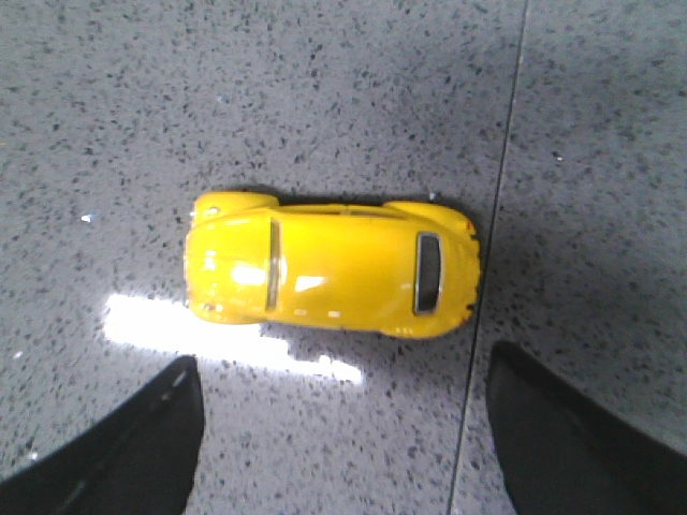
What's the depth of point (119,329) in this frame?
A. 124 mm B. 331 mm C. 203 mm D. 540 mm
C. 203 mm
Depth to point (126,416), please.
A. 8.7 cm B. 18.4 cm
A. 8.7 cm
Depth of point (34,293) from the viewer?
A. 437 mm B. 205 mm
B. 205 mm
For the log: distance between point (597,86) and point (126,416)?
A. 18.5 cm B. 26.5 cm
A. 18.5 cm
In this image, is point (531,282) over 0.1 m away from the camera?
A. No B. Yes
B. Yes
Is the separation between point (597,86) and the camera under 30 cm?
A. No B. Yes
B. Yes
